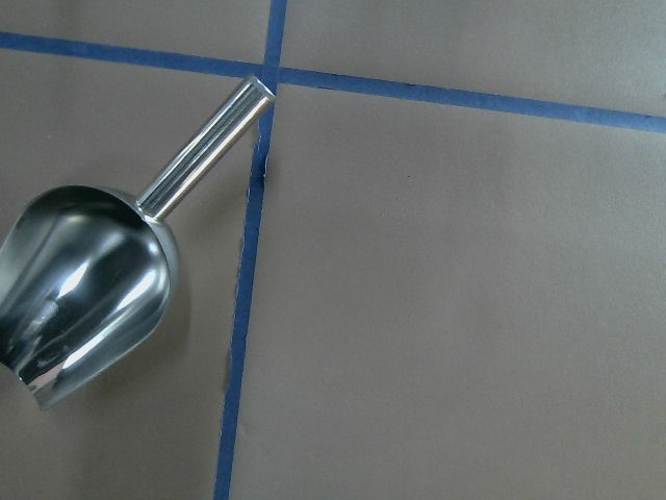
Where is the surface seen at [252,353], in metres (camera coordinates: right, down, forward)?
(-0.053, 0.068, 0.313)

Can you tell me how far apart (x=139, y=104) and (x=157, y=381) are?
0.582 ft

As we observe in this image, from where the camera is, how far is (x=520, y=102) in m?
0.312

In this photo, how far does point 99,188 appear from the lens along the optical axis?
0.867 ft

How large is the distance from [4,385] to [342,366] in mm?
218

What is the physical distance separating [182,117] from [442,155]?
16.8 cm

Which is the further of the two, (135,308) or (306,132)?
(306,132)

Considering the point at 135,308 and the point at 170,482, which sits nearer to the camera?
the point at 135,308

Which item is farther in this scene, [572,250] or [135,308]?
[572,250]

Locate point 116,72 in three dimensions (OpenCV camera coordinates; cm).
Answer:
(-13.7, -11.1, 30.3)

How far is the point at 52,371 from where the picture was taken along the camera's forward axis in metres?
0.287

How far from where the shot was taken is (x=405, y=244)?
313mm

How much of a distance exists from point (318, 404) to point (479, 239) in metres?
0.151

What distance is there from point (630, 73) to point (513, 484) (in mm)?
282

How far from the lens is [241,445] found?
31.5 cm

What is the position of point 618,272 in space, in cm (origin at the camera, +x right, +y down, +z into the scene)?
(18.8, 1.6, 31.8)

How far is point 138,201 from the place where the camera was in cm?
26.2

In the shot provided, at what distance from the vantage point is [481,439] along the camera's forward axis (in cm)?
32.0

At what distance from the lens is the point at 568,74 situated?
0.312 meters

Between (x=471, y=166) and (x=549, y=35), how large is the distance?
98 mm

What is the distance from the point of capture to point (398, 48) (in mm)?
308
